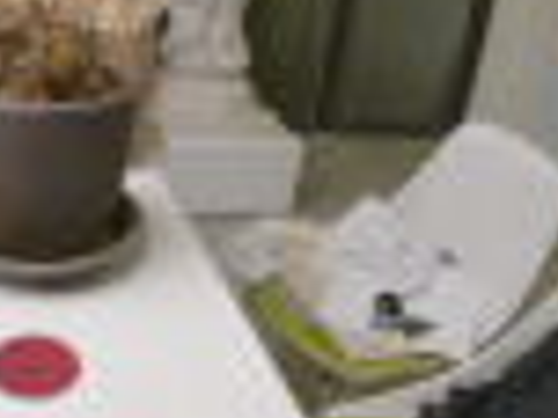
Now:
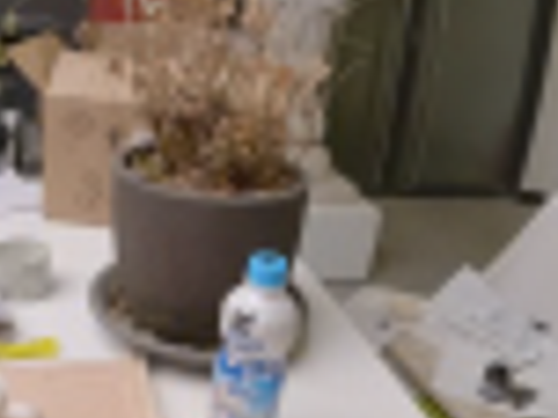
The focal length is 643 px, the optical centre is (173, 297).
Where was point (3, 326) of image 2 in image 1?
out of view
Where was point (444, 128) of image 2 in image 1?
[382, 67]
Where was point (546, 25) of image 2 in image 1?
out of view
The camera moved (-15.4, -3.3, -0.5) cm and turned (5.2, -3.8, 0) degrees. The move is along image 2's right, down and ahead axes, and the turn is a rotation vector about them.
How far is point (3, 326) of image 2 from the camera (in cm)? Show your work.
Same point in image 1: out of view, so can't triangulate
Estimated depth ≈ 78.0 cm
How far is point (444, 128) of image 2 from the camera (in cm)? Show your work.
Same point in image 1: (382, 67)
Lens distortion: too large to triangulate
Estimated depth ≈ 357.1 cm
